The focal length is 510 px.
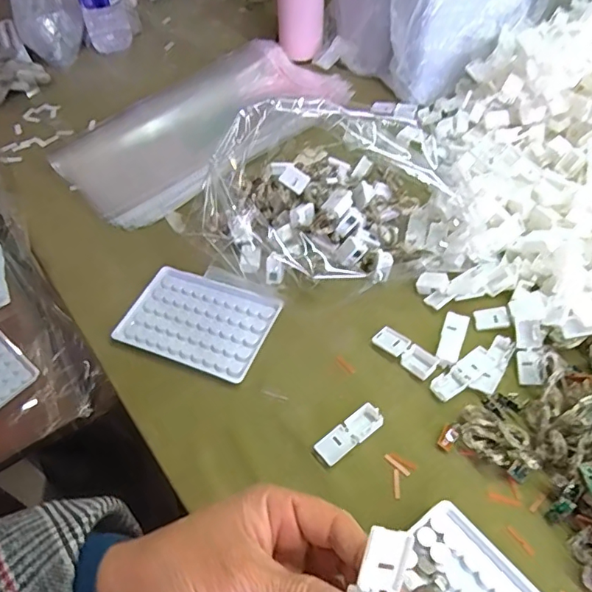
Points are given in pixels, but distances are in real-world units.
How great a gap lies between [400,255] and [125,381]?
0.912 ft

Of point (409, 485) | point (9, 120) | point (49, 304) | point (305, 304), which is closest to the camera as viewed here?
point (409, 485)

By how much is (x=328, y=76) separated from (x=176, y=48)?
0.26 metres

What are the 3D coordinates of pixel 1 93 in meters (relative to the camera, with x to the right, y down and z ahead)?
(-0.405, -0.278, 0.695)

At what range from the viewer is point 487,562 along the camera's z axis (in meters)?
0.31

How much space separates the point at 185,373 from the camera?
42.4 centimetres

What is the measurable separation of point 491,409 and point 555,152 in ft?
0.96

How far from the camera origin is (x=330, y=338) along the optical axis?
443 mm

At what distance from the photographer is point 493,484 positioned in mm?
363

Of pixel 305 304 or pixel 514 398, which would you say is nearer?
pixel 514 398

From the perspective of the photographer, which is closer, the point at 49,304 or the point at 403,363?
the point at 403,363

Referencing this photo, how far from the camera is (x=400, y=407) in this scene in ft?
1.33

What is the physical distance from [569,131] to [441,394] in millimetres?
342

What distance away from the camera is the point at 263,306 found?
1.526 feet

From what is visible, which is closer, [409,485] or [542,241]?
[409,485]

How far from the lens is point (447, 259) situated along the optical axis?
1.571 feet

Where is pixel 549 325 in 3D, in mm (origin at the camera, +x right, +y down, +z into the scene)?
(208, 25, 430)

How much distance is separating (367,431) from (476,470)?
8.1cm

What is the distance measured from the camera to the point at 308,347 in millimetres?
436

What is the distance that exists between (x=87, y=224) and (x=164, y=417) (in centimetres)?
26.0

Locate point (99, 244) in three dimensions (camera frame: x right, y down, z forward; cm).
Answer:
(-20.8, -5.3, 52.8)

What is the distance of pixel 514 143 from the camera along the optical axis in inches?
22.21

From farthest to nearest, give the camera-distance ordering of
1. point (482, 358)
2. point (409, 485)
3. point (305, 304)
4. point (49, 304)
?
point (49, 304) > point (305, 304) > point (482, 358) > point (409, 485)
